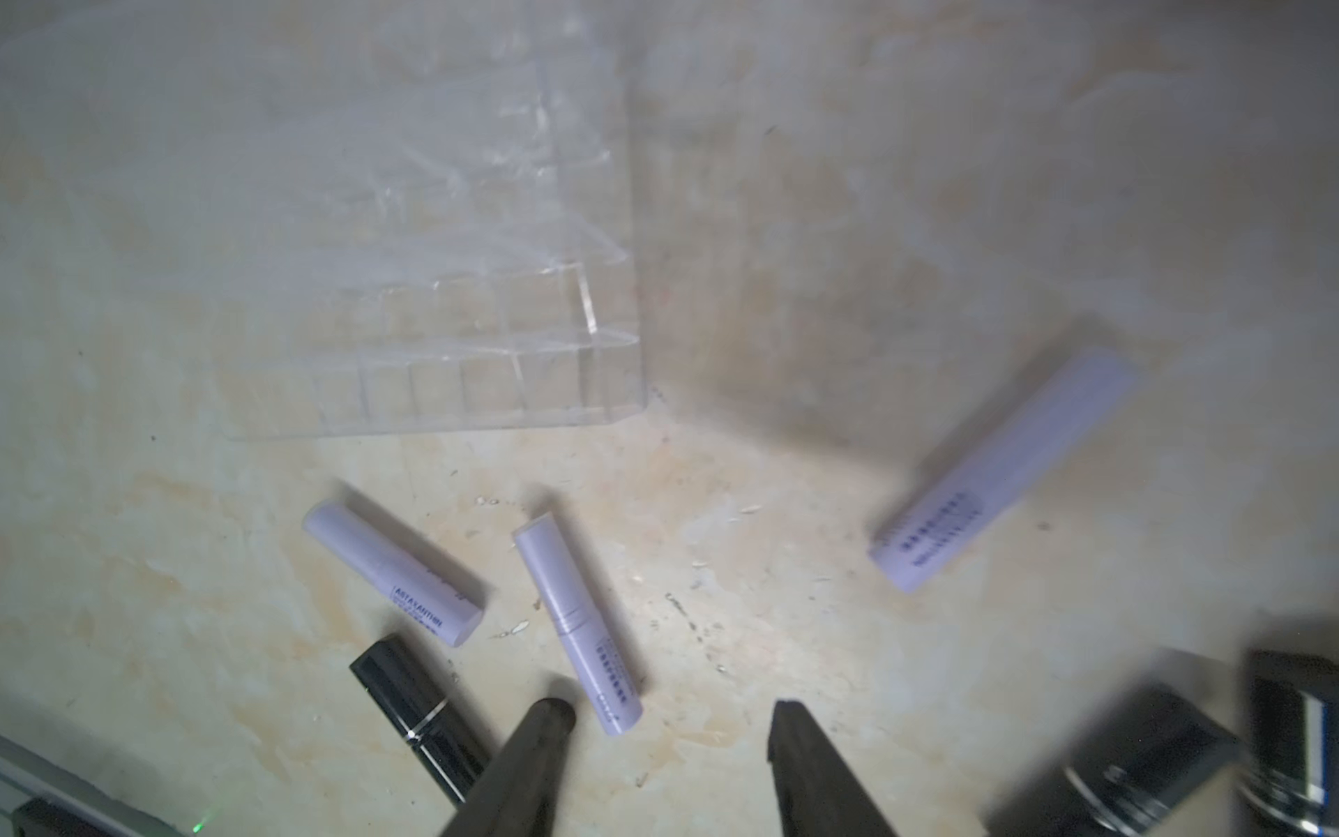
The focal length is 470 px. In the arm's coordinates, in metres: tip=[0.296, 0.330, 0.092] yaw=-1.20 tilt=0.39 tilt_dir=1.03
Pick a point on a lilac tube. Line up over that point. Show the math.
Lilac tube: at (579, 626)
Spot straight below the gripper: (716, 564)
Gap right in the image ≈ -0.049 m
Gap up in the image ≈ -0.025 m
Image right, in the arm's axes = (cos(yaw), sin(yaw)) = (cos(-1.20), sin(-1.20)) = (0.362, -0.932)
Image up, in the arm's axes = (-sin(yaw), cos(yaw)) = (0.932, 0.362)
Move = gap right · image right + gap up · image up = -0.049 · (0.362, -0.932) + (-0.025) · (0.932, 0.362) = (-0.041, 0.037) m
New position = tip + move = (0.296, 0.330) + (-0.041, 0.037) = (0.255, 0.367) m
Length of the move = √((-0.041)² + 0.037²) = 0.055 m
Already lined up (within 0.02 m)? 0.055 ≥ 0.02, so no
